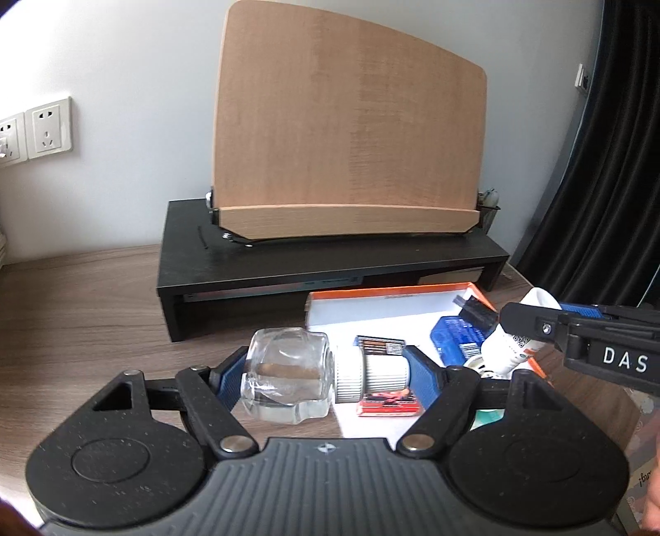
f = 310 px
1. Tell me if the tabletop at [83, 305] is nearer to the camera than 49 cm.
Yep
